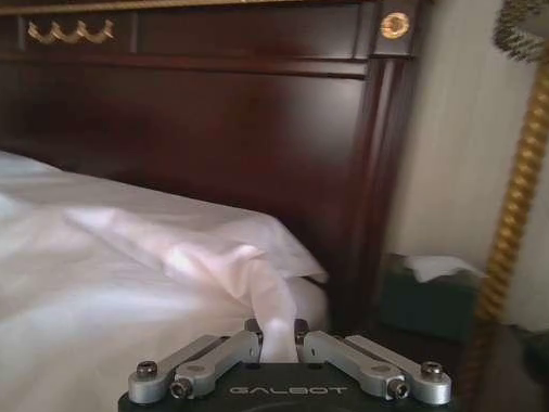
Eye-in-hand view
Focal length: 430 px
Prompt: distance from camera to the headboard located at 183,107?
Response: about 100.1 centimetres

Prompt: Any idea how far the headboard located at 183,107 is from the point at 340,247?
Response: about 48.7 centimetres

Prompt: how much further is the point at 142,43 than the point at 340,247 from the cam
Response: about 17.1 centimetres

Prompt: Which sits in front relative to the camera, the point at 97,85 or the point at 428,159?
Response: the point at 428,159

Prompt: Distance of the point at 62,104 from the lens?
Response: about 119.0 centimetres

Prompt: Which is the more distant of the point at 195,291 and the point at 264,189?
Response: the point at 264,189

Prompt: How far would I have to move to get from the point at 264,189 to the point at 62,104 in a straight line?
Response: about 68.3 centimetres

